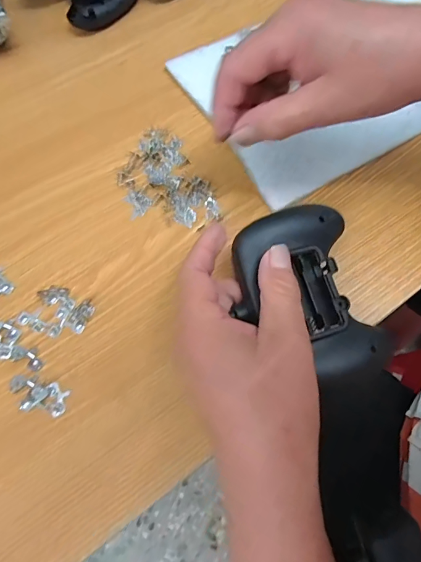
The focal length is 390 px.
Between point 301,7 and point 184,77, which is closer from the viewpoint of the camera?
point 301,7

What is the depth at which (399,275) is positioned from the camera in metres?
0.292

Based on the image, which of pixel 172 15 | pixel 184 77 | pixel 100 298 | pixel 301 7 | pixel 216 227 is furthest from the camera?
pixel 172 15

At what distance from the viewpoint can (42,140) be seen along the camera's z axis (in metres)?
0.355

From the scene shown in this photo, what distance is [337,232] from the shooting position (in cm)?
26.8

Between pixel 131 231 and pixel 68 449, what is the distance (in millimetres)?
157

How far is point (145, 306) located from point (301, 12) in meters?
0.208

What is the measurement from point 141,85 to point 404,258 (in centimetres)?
28.7

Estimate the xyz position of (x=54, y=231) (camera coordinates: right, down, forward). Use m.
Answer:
(-0.124, -0.041, 0.320)

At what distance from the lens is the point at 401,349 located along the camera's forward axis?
1061 millimetres

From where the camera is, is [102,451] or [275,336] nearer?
[275,336]

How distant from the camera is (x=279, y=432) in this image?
0.186m

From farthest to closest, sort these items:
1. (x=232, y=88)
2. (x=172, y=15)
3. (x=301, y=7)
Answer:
(x=172, y=15), (x=232, y=88), (x=301, y=7)

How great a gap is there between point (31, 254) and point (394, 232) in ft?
0.945

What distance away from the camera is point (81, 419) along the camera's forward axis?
0.887 ft

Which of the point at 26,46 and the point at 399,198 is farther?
the point at 26,46

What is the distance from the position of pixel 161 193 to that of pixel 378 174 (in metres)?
0.189

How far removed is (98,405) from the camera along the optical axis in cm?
27.3

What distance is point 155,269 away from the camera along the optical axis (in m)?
0.300

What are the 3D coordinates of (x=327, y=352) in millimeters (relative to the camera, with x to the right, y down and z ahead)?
(72, 43, 238)

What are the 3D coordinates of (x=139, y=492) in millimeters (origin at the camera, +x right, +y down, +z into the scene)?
(-43, 128, 254)

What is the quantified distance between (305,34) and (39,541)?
325 millimetres

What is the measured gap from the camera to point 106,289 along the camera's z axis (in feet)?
0.980
